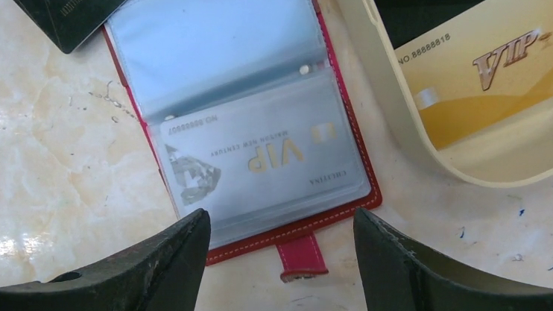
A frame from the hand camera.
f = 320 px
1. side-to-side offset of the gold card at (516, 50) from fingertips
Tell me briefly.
Probably 106 millimeters right.
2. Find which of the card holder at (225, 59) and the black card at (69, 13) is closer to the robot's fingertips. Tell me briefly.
Go with the card holder.
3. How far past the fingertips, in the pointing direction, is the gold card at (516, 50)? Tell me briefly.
53 millimeters.
